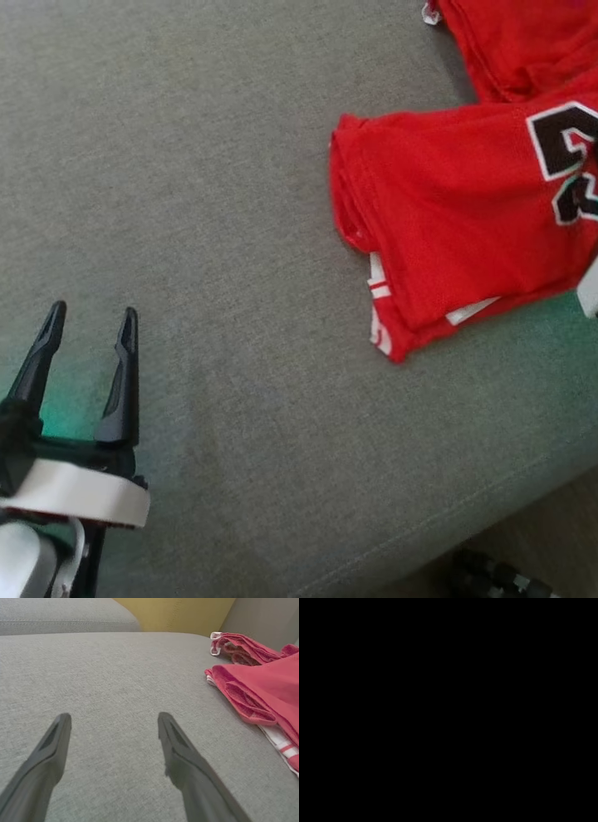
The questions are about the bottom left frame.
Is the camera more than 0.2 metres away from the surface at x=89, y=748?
Nope

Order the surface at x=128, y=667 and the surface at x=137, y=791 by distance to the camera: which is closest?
The surface at x=137, y=791 is closer.

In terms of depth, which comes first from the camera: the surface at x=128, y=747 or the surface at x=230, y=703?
It looks like the surface at x=128, y=747 is nearer.

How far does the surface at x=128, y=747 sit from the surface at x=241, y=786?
They're about 0.091 metres apart.

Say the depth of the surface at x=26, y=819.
Its depth is about 0.058 metres.

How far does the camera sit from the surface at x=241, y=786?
Estimated at 0.179 metres.

